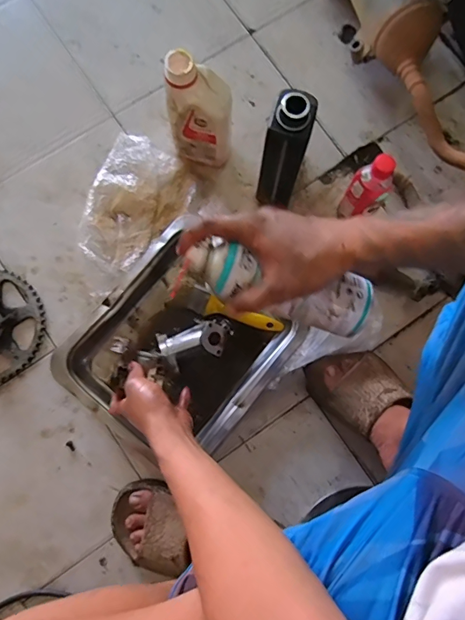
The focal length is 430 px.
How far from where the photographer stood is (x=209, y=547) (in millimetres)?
348

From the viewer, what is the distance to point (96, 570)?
640 mm

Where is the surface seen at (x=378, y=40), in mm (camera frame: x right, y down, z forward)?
(237, -438, 723)

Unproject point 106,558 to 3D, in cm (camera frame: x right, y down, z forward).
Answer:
(-19.2, 37.9, 64.3)

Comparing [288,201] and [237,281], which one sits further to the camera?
[288,201]

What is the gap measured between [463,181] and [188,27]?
585mm

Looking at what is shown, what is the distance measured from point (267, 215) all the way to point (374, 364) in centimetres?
37.4

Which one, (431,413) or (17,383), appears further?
(17,383)

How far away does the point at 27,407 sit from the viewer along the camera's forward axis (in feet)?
2.269

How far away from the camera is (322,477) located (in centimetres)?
67.5

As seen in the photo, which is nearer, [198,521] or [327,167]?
[198,521]

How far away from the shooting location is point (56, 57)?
2.703 feet

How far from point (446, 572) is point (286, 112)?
0.505 metres

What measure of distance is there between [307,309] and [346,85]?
0.583m

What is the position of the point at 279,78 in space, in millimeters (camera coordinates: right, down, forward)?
(87, -422, 811)

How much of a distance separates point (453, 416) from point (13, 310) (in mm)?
657

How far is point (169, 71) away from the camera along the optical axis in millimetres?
590

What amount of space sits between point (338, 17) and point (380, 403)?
73.1 cm

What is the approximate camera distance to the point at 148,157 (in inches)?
30.36

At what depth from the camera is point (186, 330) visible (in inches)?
26.72

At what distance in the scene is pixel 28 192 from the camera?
771 mm

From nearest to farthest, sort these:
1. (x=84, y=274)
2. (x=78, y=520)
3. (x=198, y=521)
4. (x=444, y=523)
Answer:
(x=444, y=523), (x=198, y=521), (x=78, y=520), (x=84, y=274)

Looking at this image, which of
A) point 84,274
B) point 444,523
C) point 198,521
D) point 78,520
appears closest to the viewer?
point 444,523
